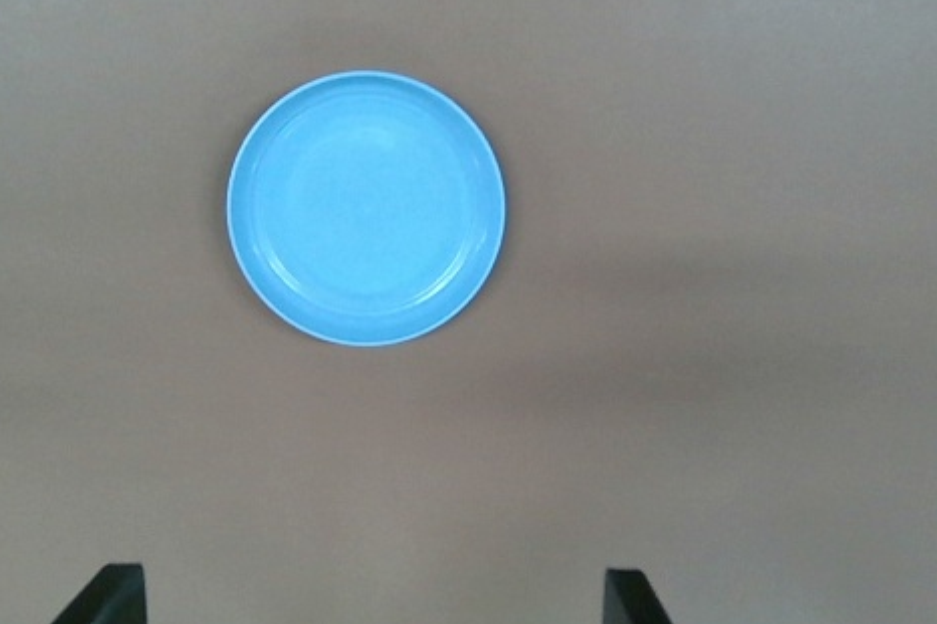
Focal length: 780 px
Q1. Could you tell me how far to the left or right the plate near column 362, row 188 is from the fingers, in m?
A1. Close to 0.037 metres left.

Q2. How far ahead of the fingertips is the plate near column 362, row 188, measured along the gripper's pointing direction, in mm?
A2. 420 millimetres along the approach axis.

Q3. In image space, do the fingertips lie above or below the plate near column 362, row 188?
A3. In the picture, the fingertips are below the plate near column 362, row 188.

